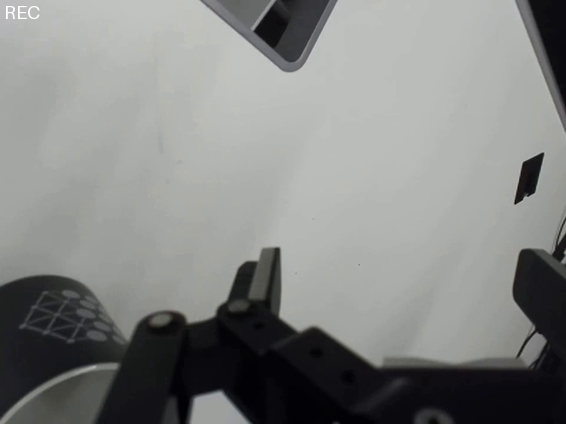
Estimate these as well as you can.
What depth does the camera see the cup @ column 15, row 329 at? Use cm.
22.4

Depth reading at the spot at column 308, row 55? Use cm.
33.7

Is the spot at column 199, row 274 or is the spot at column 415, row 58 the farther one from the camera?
spot at column 415, row 58

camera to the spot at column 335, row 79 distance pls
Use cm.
36.2

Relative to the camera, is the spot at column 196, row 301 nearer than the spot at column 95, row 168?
no

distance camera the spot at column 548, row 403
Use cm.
8.2

